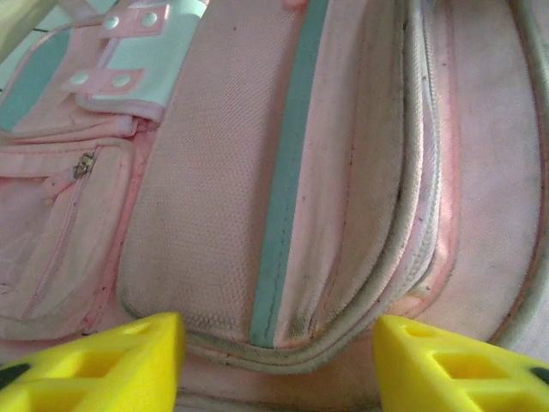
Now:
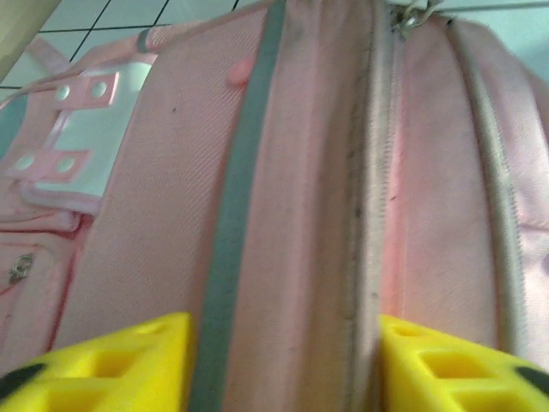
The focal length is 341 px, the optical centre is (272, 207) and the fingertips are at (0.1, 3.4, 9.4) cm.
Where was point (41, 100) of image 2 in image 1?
[84, 33]
